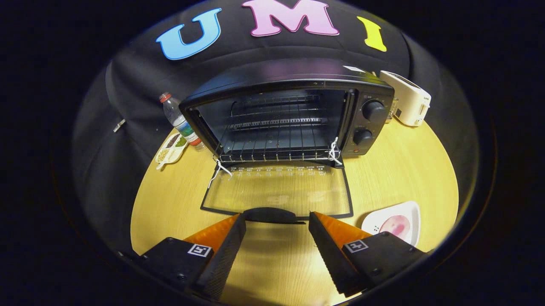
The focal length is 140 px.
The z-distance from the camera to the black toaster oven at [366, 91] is 14.2 cm.
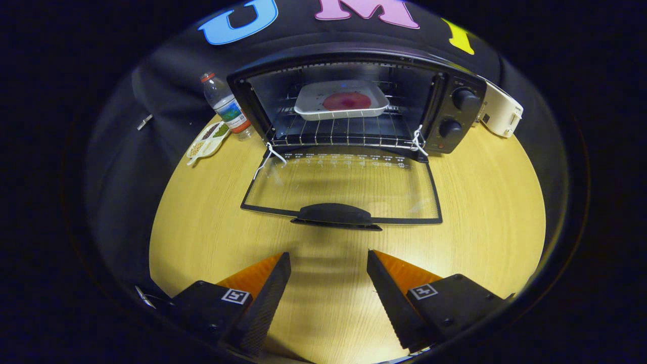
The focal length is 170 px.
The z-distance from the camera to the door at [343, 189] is 23.8 cm.
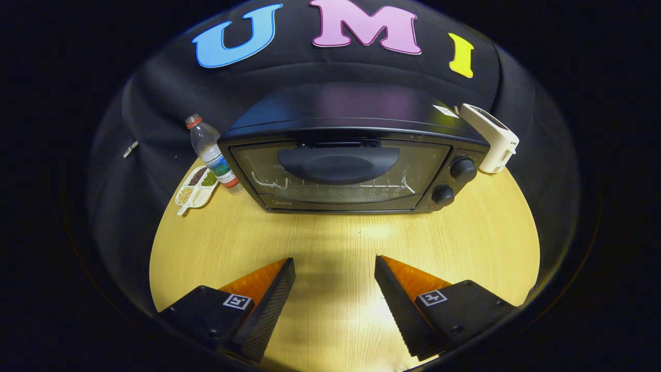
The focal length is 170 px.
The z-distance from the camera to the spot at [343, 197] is 20.6 cm.
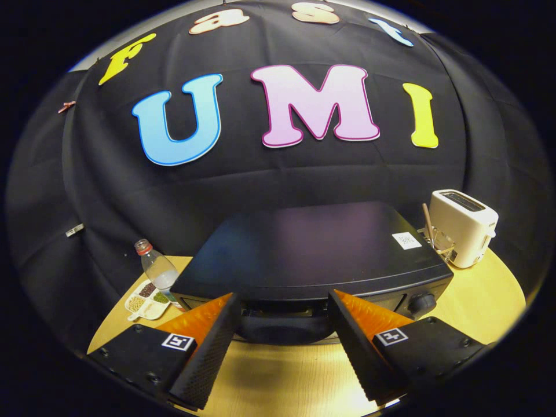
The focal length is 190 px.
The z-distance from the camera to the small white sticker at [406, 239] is 20.7 cm.
